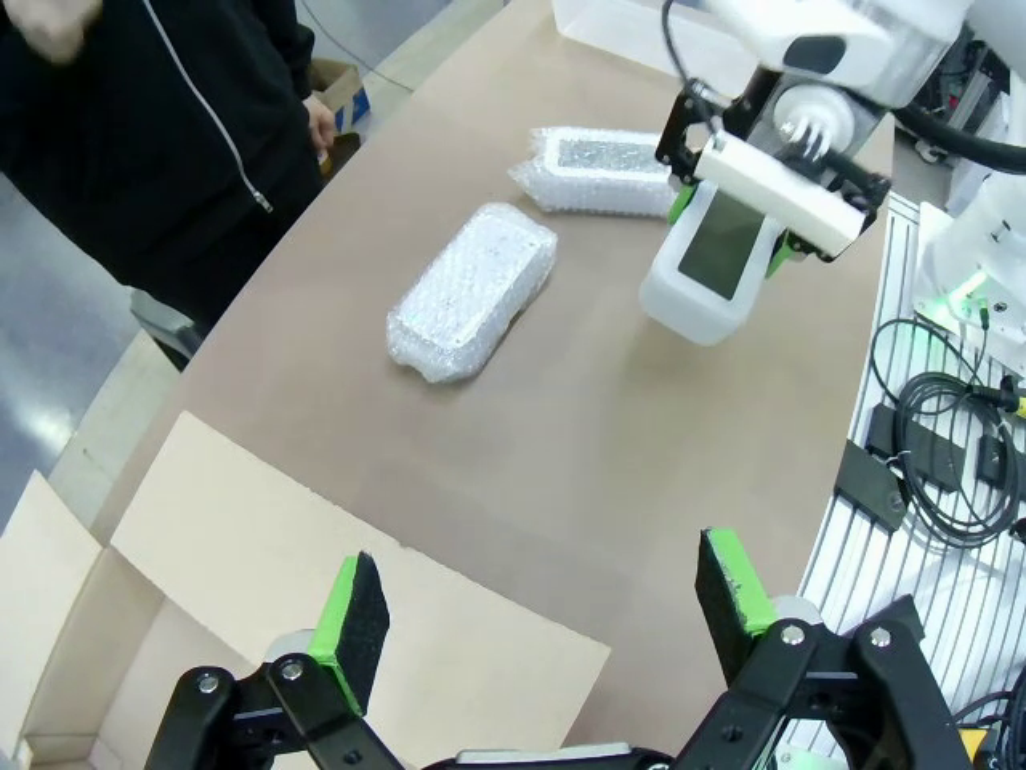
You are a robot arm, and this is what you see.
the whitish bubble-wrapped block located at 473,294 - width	0.088 m
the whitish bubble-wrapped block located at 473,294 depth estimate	0.480 m
